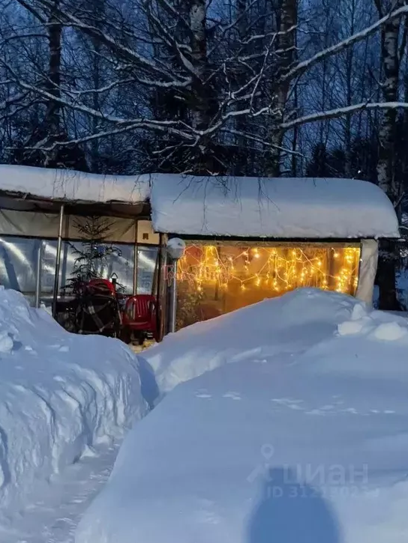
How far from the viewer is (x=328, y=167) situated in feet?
67.3

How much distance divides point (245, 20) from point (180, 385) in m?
13.5

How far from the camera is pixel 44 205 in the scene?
11.1 m

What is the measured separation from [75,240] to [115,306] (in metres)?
2.34

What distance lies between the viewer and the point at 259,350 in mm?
6529

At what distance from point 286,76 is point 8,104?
6.49m

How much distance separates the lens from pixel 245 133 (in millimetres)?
11461

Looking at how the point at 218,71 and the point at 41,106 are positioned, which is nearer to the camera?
the point at 218,71

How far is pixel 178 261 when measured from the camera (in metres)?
9.92

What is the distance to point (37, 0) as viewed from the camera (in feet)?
36.6

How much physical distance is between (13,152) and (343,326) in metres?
11.9

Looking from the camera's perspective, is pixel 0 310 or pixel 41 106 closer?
pixel 0 310

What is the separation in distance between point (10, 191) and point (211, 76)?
4696 mm

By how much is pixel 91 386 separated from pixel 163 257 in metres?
4.31

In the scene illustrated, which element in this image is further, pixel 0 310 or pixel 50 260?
pixel 50 260

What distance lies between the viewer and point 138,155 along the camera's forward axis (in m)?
14.7

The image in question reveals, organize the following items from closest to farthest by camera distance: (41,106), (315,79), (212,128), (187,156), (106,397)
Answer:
(106,397) → (212,128) → (187,156) → (41,106) → (315,79)

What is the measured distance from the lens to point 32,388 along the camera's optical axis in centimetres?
451

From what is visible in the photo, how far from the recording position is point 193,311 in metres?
10.4

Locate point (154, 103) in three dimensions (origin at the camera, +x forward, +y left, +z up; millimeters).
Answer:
(13712, 1242, 4185)

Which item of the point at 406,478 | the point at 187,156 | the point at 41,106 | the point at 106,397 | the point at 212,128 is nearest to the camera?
the point at 406,478

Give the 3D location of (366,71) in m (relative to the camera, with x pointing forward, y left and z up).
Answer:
(24.06, -7.10, 8.75)

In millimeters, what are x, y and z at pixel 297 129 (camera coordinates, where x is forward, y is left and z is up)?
(24762, -4197, 6406)
